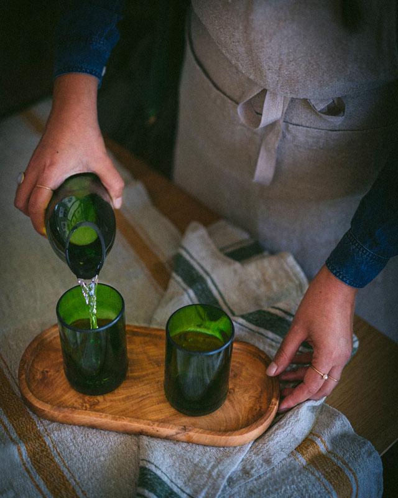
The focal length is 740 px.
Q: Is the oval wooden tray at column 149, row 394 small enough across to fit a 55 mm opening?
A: No.
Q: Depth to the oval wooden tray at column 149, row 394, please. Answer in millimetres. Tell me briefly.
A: Close to 891 mm.
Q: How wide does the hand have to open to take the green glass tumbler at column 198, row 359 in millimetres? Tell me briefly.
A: About 75 mm, judging by the image.
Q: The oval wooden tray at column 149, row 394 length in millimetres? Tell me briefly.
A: Looks like 309 mm.
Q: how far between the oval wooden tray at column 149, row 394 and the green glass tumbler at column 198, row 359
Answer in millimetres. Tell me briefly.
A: roughly 125 mm
